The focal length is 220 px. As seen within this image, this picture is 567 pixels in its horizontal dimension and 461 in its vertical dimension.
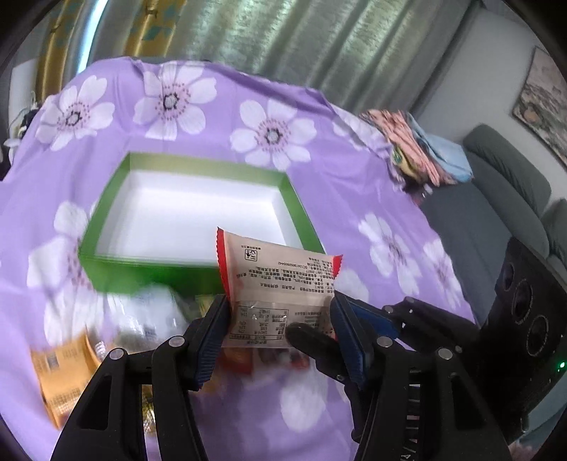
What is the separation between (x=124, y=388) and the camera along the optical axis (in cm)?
4.7

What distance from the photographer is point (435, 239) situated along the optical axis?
62.6 centimetres

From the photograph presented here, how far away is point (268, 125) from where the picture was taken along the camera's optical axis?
1.758 ft

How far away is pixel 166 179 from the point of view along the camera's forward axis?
0.305 m

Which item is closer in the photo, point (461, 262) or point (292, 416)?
point (292, 416)

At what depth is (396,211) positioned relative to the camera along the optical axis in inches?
26.93

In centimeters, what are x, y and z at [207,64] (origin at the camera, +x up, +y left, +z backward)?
(45.7, 19.0, -39.7)

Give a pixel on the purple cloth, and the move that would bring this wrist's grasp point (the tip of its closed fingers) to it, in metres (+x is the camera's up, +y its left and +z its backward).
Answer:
(372,198), offset (0.175, -0.291, -0.516)

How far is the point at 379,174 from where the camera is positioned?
67.4 cm

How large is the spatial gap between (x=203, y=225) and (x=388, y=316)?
0.272m

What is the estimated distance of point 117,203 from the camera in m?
0.239

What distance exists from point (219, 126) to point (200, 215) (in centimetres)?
31.4

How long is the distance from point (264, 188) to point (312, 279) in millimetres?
274

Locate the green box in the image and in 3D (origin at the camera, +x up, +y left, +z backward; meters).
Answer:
(117, 264), at (-0.020, 0.144, -0.152)

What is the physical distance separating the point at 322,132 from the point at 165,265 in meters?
0.572

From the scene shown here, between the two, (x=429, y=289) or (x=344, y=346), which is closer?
(x=344, y=346)

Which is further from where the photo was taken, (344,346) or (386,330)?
(386,330)

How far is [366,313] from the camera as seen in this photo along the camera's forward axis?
0.126m

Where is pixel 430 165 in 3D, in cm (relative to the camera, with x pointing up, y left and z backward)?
(28.7, -55.2, -63.9)
